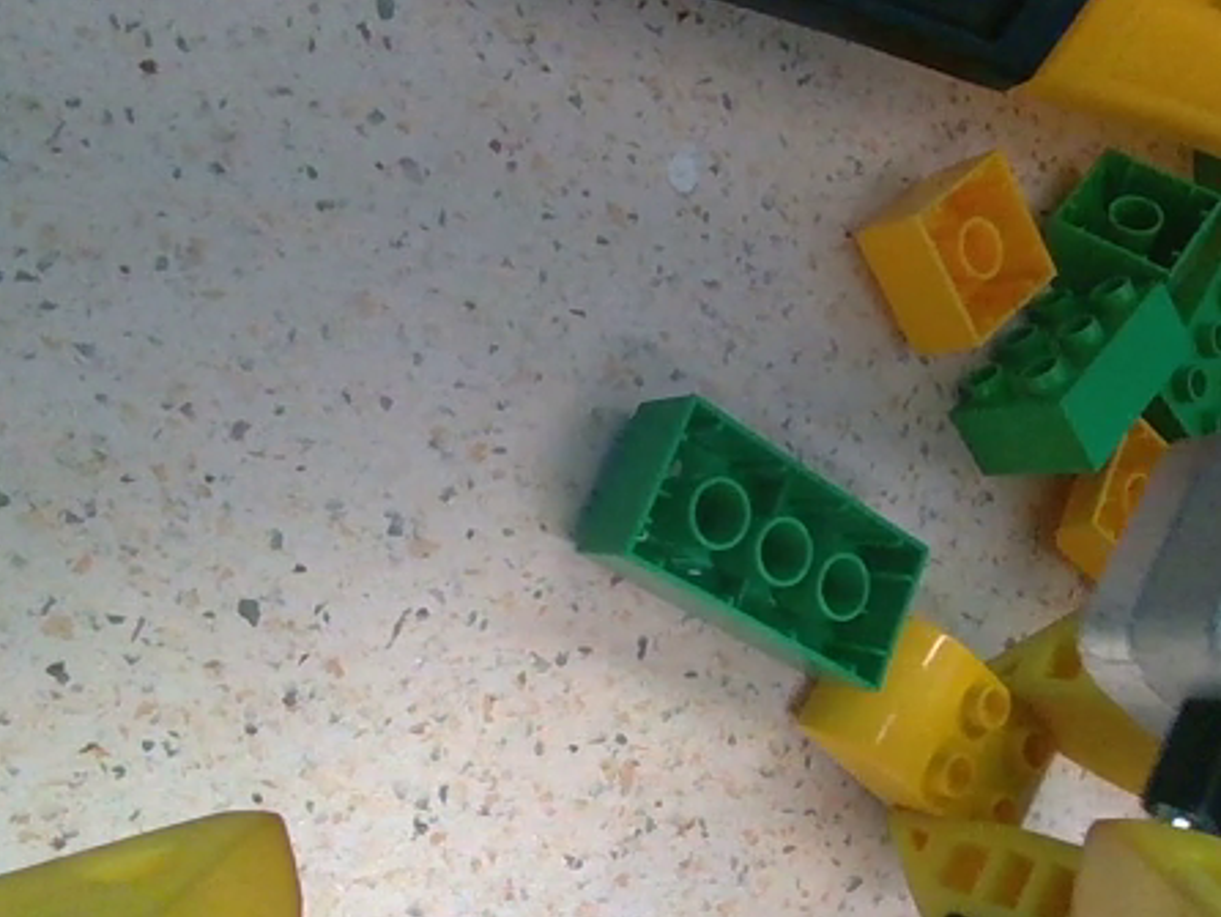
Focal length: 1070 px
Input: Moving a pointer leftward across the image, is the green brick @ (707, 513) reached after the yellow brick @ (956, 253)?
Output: Yes
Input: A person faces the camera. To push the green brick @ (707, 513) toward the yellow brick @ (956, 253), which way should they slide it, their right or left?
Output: Left
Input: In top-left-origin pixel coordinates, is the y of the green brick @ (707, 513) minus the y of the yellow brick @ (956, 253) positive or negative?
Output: Positive
